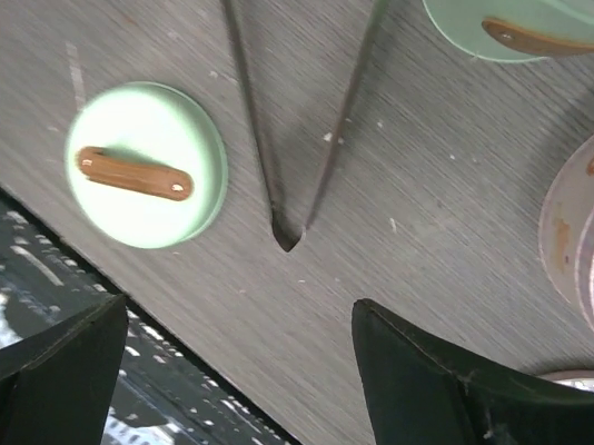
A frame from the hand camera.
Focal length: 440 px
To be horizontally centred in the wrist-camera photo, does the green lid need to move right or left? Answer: Right
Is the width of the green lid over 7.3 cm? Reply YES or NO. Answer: YES
